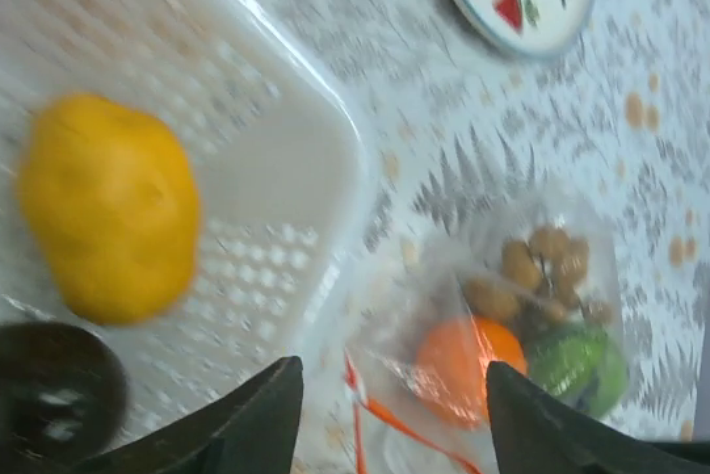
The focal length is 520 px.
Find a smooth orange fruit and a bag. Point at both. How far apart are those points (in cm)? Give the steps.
Smooth orange fruit: at (106, 185), depth ≈ 17.8 cm
Bag: at (517, 288), depth ≈ 34.8 cm
Offset across the image ≈ 18.5 cm
Depth offset = 34.8 − 17.8 = 17.0 cm
Distance = √(offset across the image² + depth offset²) = √(18.5² + 17.0²) = 25.1 cm
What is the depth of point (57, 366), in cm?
18.0
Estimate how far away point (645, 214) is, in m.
0.560
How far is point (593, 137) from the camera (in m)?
0.487
